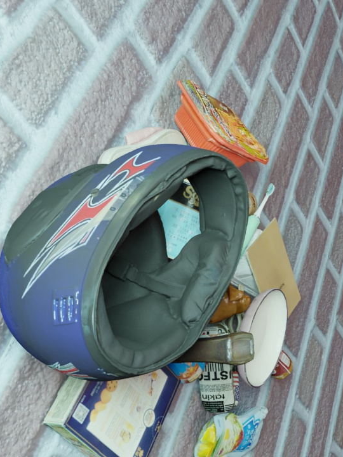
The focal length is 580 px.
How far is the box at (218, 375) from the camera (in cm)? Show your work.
Opposite edges: (216, 323), (220, 413)
Actual span ≈ 17.0 cm
Span in pixels = √((220 − 216)² + (413 − 323)²) = 90 px
Distance from the camera = focal length × actual span ÷ span in pixels = 580 × 17.0 ÷ 90 = 109.6 cm
